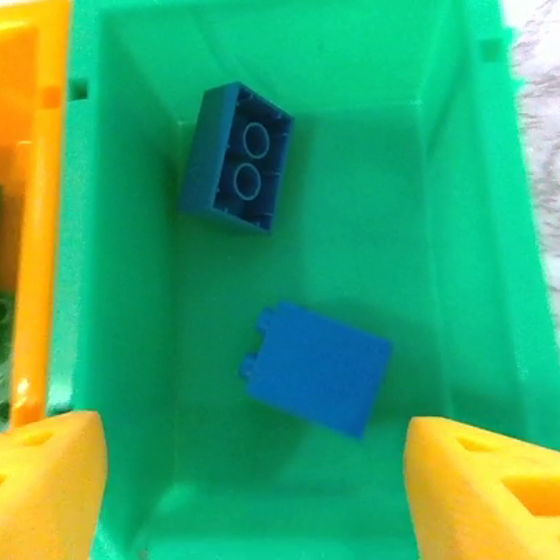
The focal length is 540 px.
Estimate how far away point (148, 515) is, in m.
0.168
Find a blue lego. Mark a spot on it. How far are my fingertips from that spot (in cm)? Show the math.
Where the fingertips would meet: at (255, 442), depth ~ 9.3 cm
Blue lego: at (317, 370), depth ~ 16.7 cm
Ahead = object depth - fingertip depth = 16.7 - 9.3 = 7.4 cm
Right of the fingertips ~ 2.0 cm
Down from the fingertips ~ 0.6 cm
Total distance = sqrt(ahead**2 + right**2 + down**2) = sqrt(7.4**2 + 2.0**2 + 0.6**2) = 7.7 cm
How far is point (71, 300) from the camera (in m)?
0.138
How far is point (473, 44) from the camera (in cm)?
13.8
